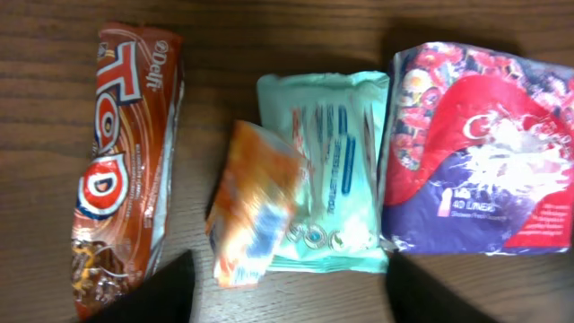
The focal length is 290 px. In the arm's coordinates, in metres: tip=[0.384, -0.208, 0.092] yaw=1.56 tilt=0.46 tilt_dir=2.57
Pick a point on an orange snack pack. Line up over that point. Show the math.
Orange snack pack: at (120, 212)
Spot straight below the gripper: (268, 235)
Offset right in the picture ≈ -0.068 m
Offset up in the picture ≈ 0.004 m
Picture right, in the arm's axes = (cos(yaw), sin(yaw)) = (cos(1.56), sin(1.56)) = (0.011, 1.000)
Picture up, in the arm's axes = (-sin(yaw), cos(yaw)) = (-1.000, 0.011)
Move = offset right × picture right + offset up × picture up = -0.068 × (0.011, 1.000) + 0.004 × (-1.000, 0.011) = (-0.005, -0.068) m
Target = tip + move = (0.384, -0.208) + (-0.005, -0.068) = (0.379, -0.276) m
Length of the move = √((-0.005)² + (-0.068)²) = 0.068 m
Lined up to begin with (within 0.02 m)? 0.068 ≥ 0.02, so no
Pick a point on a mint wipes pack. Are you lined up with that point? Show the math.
Mint wipes pack: at (321, 109)
Spot straight below the gripper: (268, 235)
Offset right in the picture ≈ 0.033 m
Offset up in the picture ≈ 0.058 m
Picture right, in the arm's axes = (cos(yaw), sin(yaw)) = (cos(1.56), sin(1.56)) = (0.011, 1.000)
Picture up, in the arm's axes = (-sin(yaw), cos(yaw)) = (-1.000, 0.011)
Move = offset right × picture right + offset up × picture up = 0.033 × (0.011, 1.000) + 0.058 × (-1.000, 0.011) = (-0.058, 0.034) m
Target = tip + move = (0.384, -0.208) + (-0.058, 0.034) = (0.326, -0.174) m
Length of the move = √((-0.058)² + 0.034²) = 0.067 m
Lined up (within 0.02 m)? 0.067 ≥ 0.02, so no
